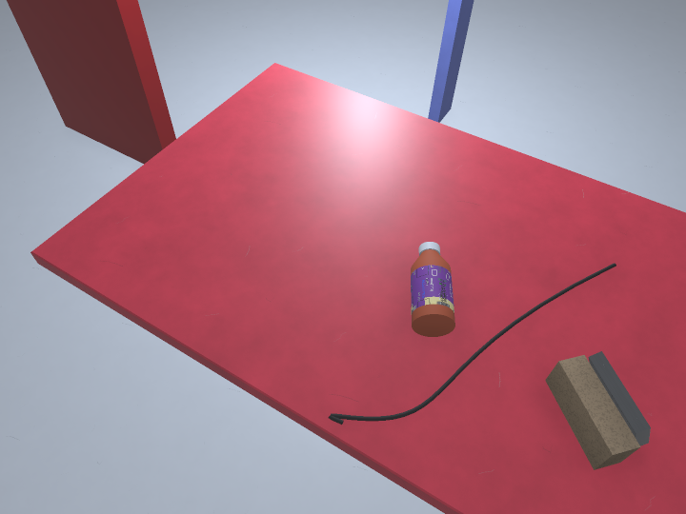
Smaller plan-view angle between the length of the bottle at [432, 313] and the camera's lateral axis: 86°
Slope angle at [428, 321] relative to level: 90°
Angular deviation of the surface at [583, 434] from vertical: 0°
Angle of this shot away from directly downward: 39°
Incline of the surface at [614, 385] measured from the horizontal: 28°
